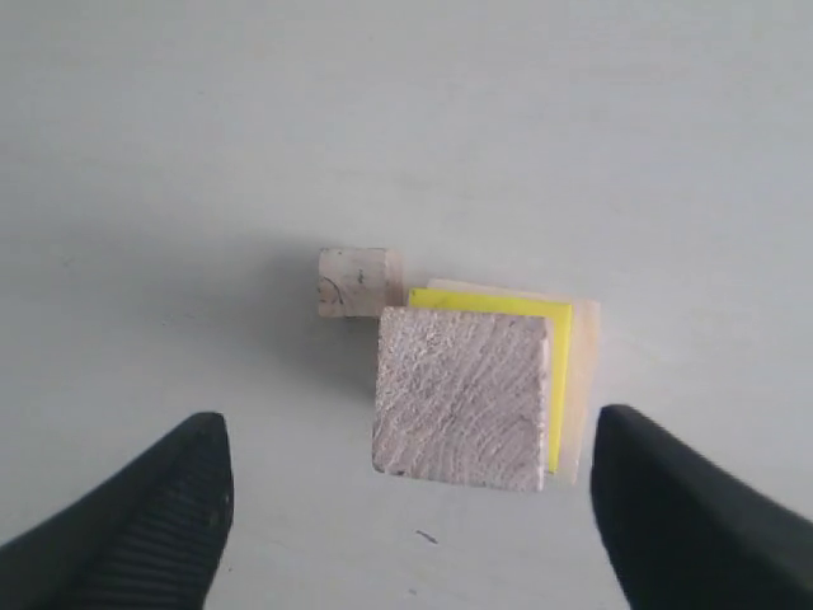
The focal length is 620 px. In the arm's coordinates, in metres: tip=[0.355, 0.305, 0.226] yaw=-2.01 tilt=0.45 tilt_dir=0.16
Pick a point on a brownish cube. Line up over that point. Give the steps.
Brownish cube: pixel (465, 397)
Spot straight below the gripper: (460, 400)
Offset right in the image ≈ 0.001 m
Offset up in the image ≈ 0.002 m
Image right, in the arm's axes = (cos(yaw), sin(yaw)) = (cos(-2.01), sin(-2.01)) = (-0.425, -0.905)
Image up, in the arm's axes = (-sin(yaw), cos(yaw)) = (0.905, -0.425)
Move = offset right × image right + offset up × image up = 0.001 × (-0.425, -0.905) + 0.002 × (0.905, -0.425) = (0.001, -0.002) m
Goal = tip + move = (0.355, 0.305) + (0.001, -0.002) = (0.356, 0.303) m
Distance to move = √(0.001² + (-0.002)²) = 0.002 m
Already lined up (within 0.02 m)? 0.002 < 0.02, so yes
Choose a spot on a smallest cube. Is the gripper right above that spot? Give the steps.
Smallest cube: pixel (358, 280)
Spot straight below the gripper: (460, 400)
Offset right in the image ≈ -0.083 m
Offset up in the image ≈ 0.035 m
Image right, in the arm's axes = (cos(yaw), sin(yaw)) = (cos(-2.01), sin(-2.01)) = (-0.425, -0.905)
Image up, in the arm's axes = (-sin(yaw), cos(yaw)) = (0.905, -0.425)
Move = offset right × image right + offset up × image up = -0.083 × (-0.425, -0.905) + 0.035 × (0.905, -0.425) = (0.067, 0.060) m
Goal = tip + move = (0.355, 0.305) + (0.067, 0.060) = (0.422, 0.365) m
Distance to move = √(0.067² + 0.060²) = 0.090 m
Lined up (within 0.02 m)? 0.090 ≥ 0.02, so no
